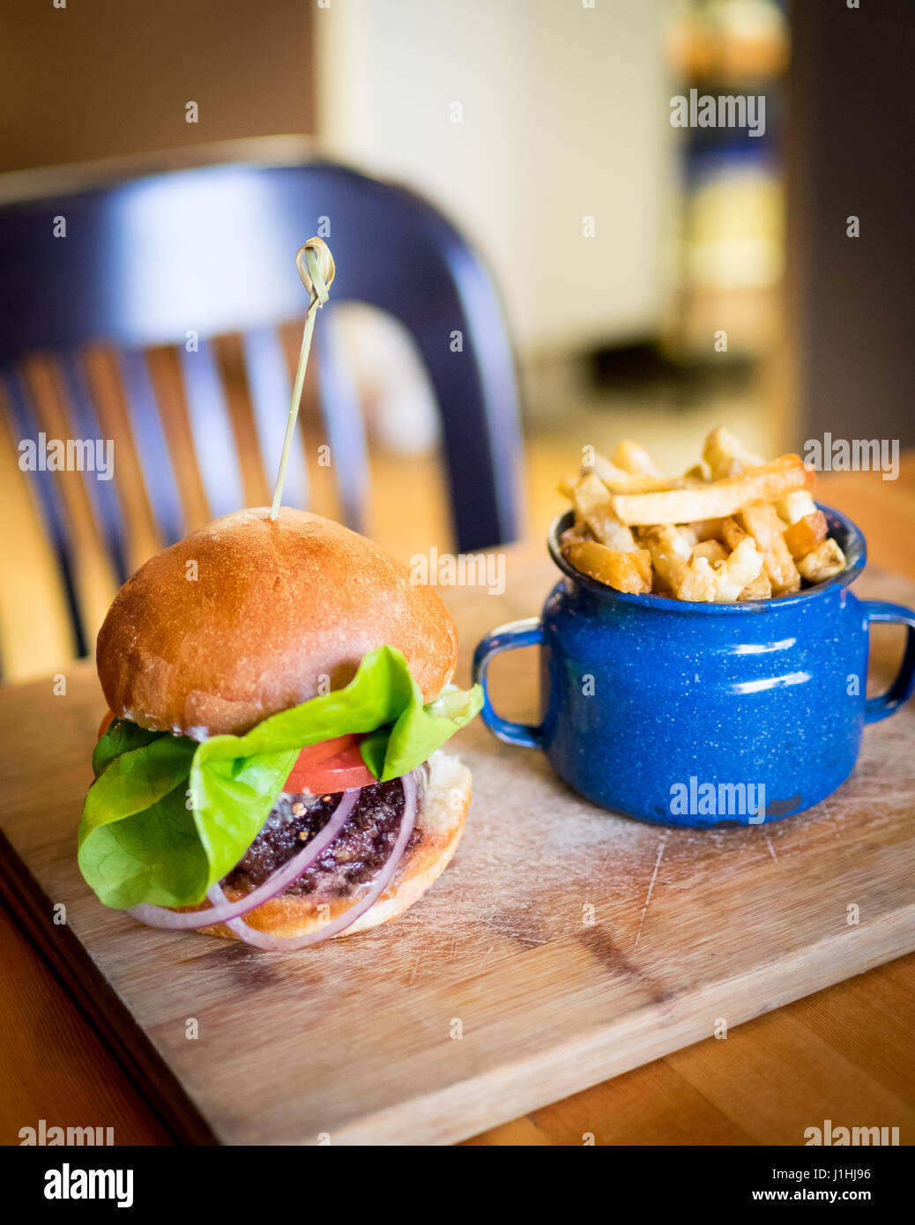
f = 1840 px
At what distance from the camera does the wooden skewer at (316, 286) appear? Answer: 52.0 cm
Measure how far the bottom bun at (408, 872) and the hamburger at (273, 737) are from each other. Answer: 6.8 cm
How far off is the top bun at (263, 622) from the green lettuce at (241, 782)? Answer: 4.5 cm
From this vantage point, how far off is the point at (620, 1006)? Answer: 50.3 cm
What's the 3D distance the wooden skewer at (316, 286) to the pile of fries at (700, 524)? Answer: 13.9 cm
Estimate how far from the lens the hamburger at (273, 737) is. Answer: 49.7 cm
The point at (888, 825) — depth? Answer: 58.2 cm
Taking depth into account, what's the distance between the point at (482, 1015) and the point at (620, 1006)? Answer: 3.8 cm
